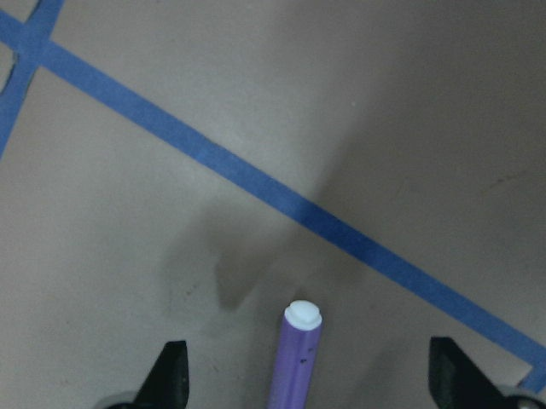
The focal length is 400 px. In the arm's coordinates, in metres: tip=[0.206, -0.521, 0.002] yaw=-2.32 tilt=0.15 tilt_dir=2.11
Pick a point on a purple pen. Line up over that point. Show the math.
Purple pen: pixel (302, 319)
Where the gripper would land: (306, 347)
Gap right in the picture ≈ -0.002 m
Gap up in the picture ≈ 0.014 m
Picture right, in the arm's axes = (cos(yaw), sin(yaw)) = (cos(-2.32), sin(-2.32)) = (-0.681, -0.732)
Picture up, in the arm's axes = (-sin(yaw), cos(yaw)) = (0.732, -0.681)
Move = gap right × picture right + gap up × picture up = -0.002 × (-0.681, -0.732) + 0.014 × (0.732, -0.681) = (0.012, -0.008) m
Goal = tip + move = (0.206, -0.521) + (0.012, -0.008) = (0.218, -0.529) m
Length of the move = √(0.012² + (-0.008)²) = 0.014 m
Lined up before the move (within 0.02 m)? 0.014 < 0.02, so yes
